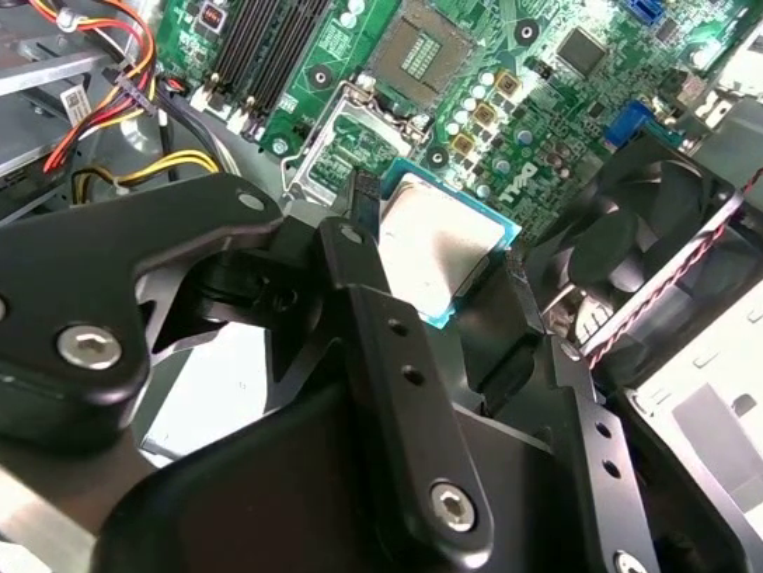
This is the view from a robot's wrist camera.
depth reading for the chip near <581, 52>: 10.9 inches
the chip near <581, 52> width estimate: 0.8 inches
